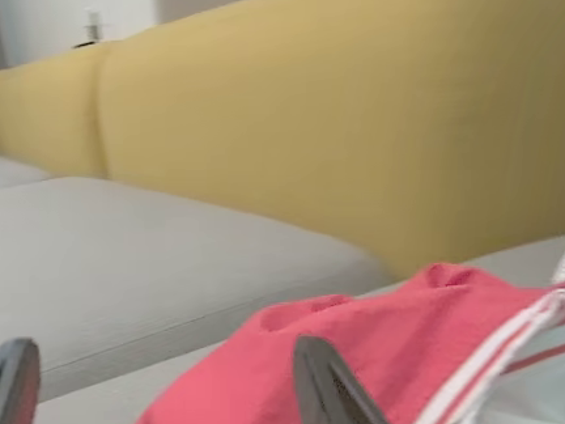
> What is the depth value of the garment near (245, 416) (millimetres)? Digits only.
254
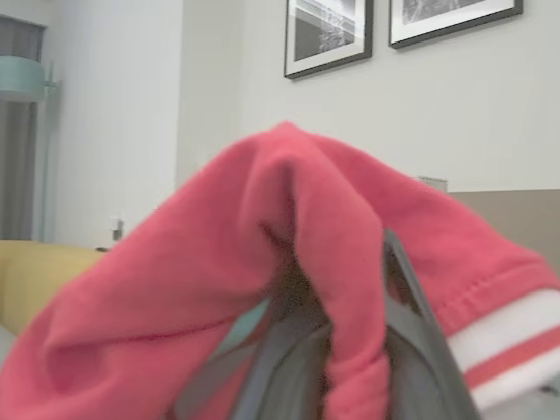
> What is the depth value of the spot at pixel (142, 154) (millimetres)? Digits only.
2137
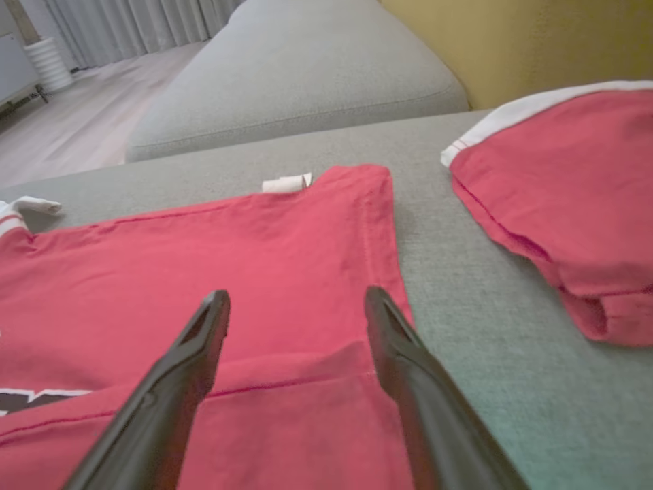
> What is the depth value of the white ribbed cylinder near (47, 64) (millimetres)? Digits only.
2487
